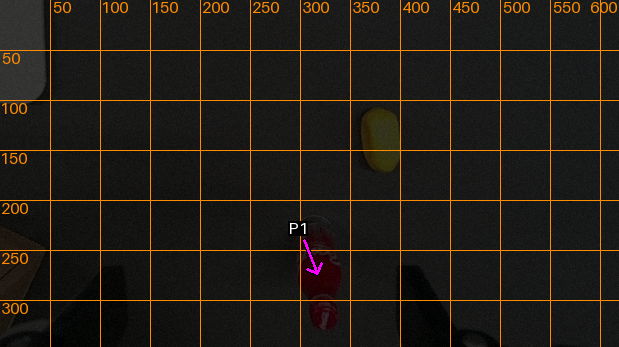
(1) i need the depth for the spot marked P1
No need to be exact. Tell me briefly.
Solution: I'd say 49 centimeters.
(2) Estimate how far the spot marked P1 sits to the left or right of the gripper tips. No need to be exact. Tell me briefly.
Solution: About 4 centimeters right, I think.
